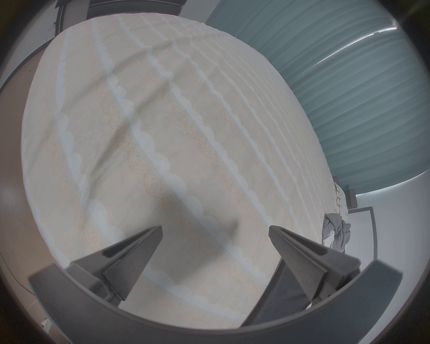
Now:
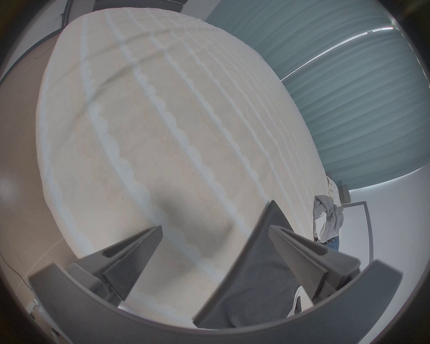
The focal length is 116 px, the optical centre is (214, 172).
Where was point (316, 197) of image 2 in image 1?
[325, 215]
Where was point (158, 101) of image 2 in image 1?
[176, 183]
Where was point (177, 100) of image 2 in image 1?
[199, 172]
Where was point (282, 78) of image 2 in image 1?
[290, 82]
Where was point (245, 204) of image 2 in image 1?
[267, 262]
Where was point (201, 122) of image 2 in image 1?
[228, 195]
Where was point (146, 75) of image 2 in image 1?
[152, 135]
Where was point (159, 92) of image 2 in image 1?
[175, 165]
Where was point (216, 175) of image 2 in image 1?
[244, 250]
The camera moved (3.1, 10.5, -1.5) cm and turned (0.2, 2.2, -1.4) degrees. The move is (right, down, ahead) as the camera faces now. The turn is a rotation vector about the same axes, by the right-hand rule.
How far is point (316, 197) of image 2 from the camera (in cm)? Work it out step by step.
Same point in image 1: (325, 215)
Lens distortion: too large to triangulate
Estimated depth ~ 44.0 cm
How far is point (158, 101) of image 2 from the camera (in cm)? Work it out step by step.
Same point in image 1: (176, 183)
Lens distortion: too large to triangulate
Estimated depth ~ 13.2 cm
